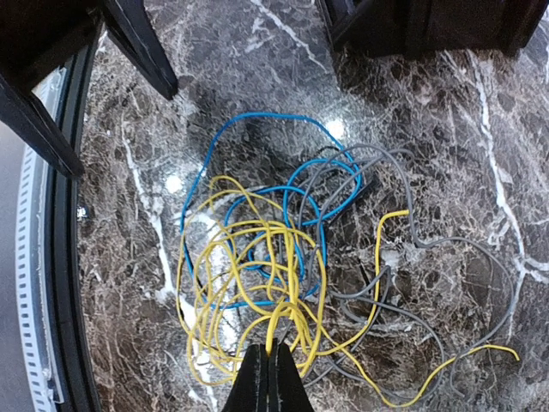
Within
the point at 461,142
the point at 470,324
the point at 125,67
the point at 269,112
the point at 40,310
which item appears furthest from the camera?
the point at 125,67

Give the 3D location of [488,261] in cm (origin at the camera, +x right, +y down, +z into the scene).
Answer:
(13.3, 3.3, 14.0)

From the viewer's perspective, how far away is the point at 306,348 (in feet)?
0.51

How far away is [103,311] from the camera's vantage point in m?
0.20

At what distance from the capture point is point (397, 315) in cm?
14.9

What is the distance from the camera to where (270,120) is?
199 mm

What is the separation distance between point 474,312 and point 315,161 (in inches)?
5.32

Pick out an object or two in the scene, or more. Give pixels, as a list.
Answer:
- blue cable (266,113)
- grey-black cable (412,215)

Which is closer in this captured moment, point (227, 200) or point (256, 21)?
point (227, 200)

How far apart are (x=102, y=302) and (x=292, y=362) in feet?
0.63

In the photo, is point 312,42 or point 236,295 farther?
point 312,42

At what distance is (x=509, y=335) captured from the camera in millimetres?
124

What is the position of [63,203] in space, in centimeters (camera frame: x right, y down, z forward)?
(-20.0, -0.3, 24.3)

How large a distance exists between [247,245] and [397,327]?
0.10 meters

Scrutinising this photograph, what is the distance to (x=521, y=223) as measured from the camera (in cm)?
13.7

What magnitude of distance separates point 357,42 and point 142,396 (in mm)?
300

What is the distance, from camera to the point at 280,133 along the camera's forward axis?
195mm

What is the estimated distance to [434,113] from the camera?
0.17 meters
